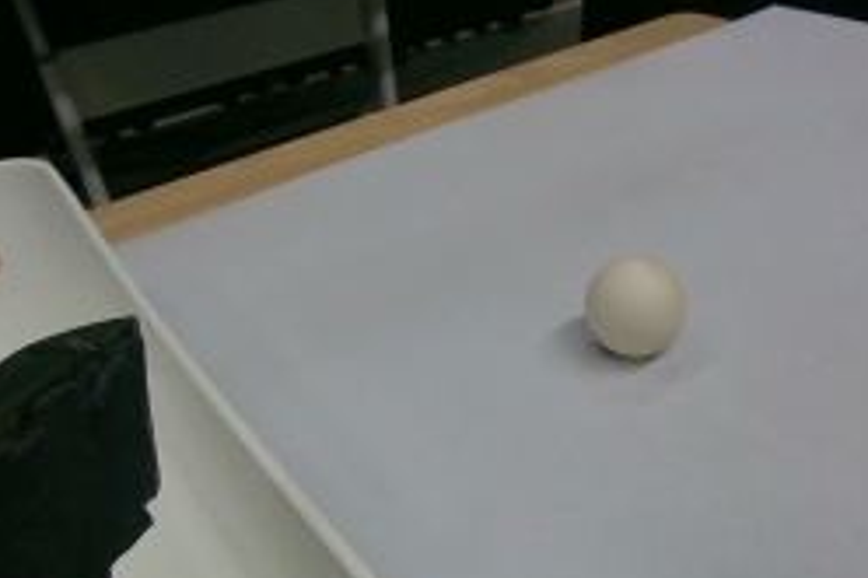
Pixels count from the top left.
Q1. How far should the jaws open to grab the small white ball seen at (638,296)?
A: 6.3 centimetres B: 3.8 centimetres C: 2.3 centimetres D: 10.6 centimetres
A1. B: 3.8 centimetres

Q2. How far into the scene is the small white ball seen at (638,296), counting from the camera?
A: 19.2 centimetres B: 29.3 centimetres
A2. B: 29.3 centimetres

